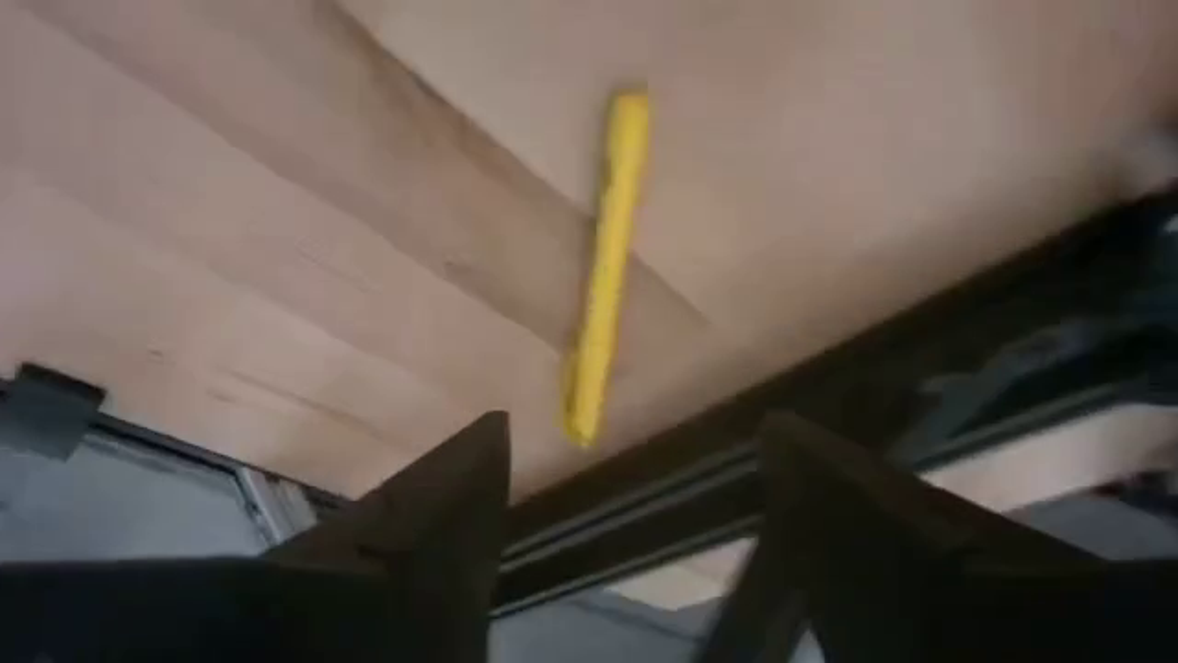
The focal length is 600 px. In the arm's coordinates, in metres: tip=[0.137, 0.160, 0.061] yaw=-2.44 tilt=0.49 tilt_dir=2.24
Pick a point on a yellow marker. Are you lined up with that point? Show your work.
Yellow marker: pixel (606, 260)
Spot straight below the gripper: (631, 216)
Error right in the picture ≈ -0.005 m
Error up in the picture ≈ -0.014 m
Picture right, in the arm's axes = (cos(yaw), sin(yaw)) = (cos(-2.44), sin(-2.44)) = (-0.764, -0.645)
Picture up, in the arm's axes = (-sin(yaw), cos(yaw)) = (0.645, -0.764)
Move = error right * picture right + error up * picture up = -0.005 * (-0.764, -0.645) + (-0.014) * (0.645, -0.764) = (-0.005, 0.014) m
Target = tip + move = (0.137, 0.160) + (-0.005, 0.014) = (0.132, 0.174) m
Length of the move = sqrt((-0.005)^2 + 0.014^2) = 0.015 m
Lined up (within 0.02 m)? 0.015 < 0.02, so yes
